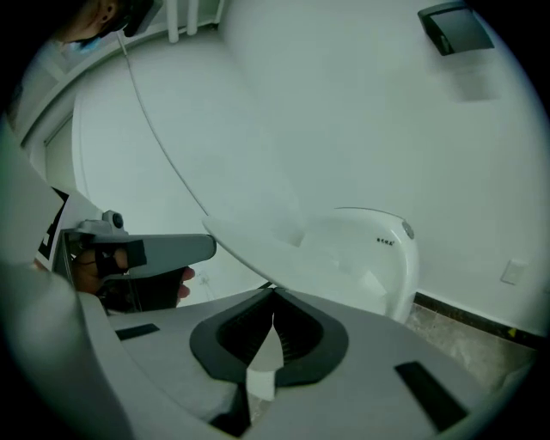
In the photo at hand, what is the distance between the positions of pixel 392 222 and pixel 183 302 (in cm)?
127.0

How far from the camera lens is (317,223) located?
0.47 meters

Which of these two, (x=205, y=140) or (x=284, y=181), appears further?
(x=284, y=181)

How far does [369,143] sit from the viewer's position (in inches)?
16.29

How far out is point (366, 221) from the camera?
300mm

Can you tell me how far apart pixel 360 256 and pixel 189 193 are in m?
0.95

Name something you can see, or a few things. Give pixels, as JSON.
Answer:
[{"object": "lid", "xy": [276, 244]}]

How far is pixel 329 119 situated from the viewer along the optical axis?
1.649ft

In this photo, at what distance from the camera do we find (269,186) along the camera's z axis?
0.98 m

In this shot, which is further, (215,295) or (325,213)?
(215,295)

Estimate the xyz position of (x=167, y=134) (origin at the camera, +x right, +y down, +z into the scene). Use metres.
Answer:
(-0.736, -0.582, 0.634)

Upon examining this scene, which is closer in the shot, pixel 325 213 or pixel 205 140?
pixel 325 213

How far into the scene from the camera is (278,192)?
39.81 inches

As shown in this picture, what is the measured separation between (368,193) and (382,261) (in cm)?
38.5

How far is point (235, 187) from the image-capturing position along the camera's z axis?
0.87 m

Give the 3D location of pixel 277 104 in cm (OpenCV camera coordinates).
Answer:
(1.3, -79.3, 71.8)

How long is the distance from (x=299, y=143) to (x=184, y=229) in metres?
0.94

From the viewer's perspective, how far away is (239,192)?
0.89 metres
